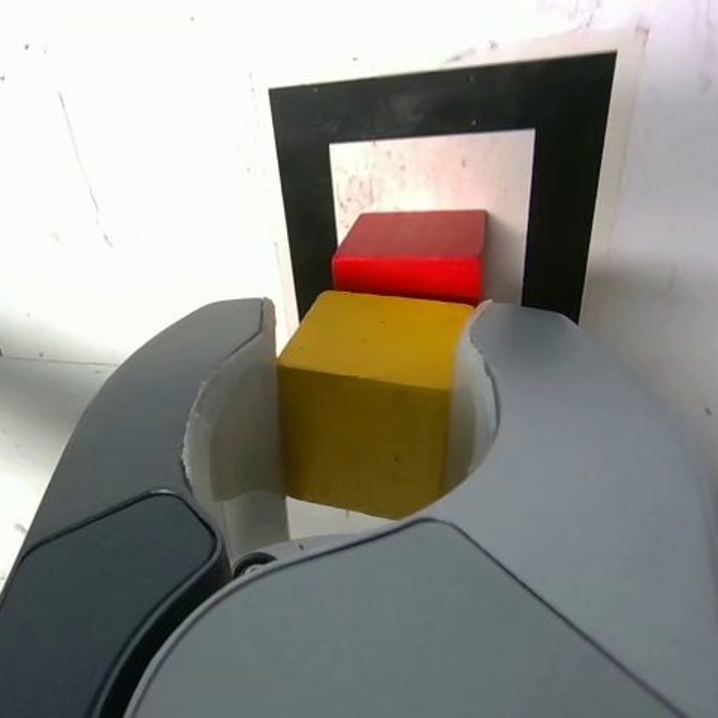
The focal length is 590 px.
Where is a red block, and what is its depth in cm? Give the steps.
Pixel: (419, 255)
Endpoints: (338, 249), (481, 258)
Size in the image = sqrt((481 - 338)^2 + (258 - 249)^2) = 143 px
Actual size ≈ 4.0 cm
Depth = focal length * actual size / size in the image = 590 * 4.0 / 143 = 16.5 cm
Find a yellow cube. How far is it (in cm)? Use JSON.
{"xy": [362, 412], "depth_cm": 12.3}
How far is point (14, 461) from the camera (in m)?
0.341
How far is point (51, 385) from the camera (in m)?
0.294
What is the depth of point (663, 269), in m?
0.176
